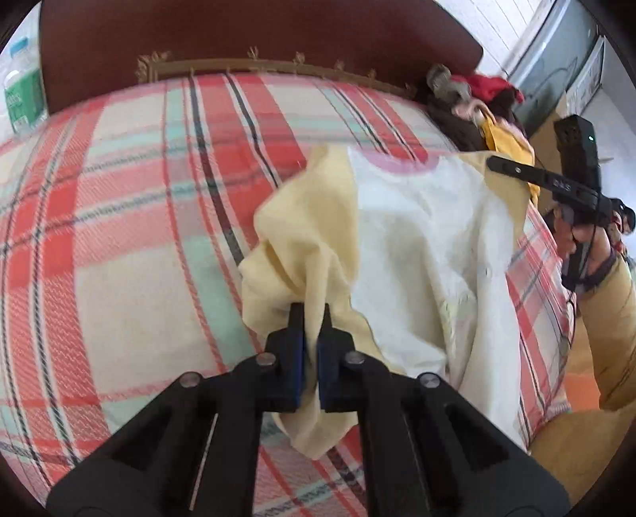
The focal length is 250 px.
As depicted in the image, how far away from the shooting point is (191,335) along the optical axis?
123 mm

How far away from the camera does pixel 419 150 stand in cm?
31.2

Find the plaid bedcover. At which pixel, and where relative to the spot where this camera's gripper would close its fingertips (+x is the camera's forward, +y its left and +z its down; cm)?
[119, 239], offset (0.3, 13.1, -4.3)

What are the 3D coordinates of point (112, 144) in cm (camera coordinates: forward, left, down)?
(16.6, 19.4, -10.5)

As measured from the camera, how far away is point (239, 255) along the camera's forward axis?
157 millimetres

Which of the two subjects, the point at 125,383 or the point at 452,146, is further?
the point at 452,146

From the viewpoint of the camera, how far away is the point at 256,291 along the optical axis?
124 mm

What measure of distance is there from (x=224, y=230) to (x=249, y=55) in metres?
0.27

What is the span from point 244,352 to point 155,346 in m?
0.05

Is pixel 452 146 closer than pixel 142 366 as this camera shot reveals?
No

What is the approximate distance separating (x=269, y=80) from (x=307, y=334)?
0.35m

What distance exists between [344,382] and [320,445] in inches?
2.22

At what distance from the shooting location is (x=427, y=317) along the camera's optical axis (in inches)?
6.69

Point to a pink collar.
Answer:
[403, 166]

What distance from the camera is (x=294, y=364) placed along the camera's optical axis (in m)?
0.08

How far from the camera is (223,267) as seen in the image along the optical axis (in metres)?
0.15

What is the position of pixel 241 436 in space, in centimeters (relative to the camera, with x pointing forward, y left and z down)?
(4.6, 1.7, 4.6)

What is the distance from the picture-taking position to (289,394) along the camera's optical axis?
2.53 inches

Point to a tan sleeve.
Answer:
(612, 318)

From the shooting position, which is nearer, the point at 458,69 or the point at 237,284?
the point at 237,284
